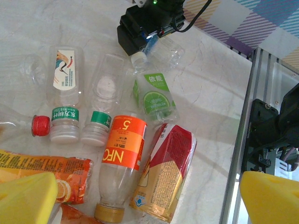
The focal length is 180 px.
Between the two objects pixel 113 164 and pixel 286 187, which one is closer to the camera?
pixel 286 187

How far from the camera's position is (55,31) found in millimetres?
388

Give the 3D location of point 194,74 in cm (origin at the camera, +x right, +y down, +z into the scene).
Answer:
(11.7, -9.3, 44.7)

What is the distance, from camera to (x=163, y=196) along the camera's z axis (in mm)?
248

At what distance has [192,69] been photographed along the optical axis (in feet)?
1.487

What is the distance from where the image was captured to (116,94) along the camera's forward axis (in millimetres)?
317

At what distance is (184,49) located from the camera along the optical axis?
47.6 cm

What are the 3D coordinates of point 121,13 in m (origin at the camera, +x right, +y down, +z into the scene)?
(-0.064, -0.255, 0.467)

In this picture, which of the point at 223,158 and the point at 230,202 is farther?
the point at 223,158

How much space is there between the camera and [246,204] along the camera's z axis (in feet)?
0.289

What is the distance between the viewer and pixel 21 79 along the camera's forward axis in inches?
12.35

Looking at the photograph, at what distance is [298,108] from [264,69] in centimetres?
28.9

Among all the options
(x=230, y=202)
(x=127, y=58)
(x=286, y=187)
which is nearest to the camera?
(x=286, y=187)

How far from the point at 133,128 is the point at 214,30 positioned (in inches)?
19.28

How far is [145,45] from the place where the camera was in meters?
0.339

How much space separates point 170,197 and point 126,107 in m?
0.183

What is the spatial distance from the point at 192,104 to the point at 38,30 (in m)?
0.360
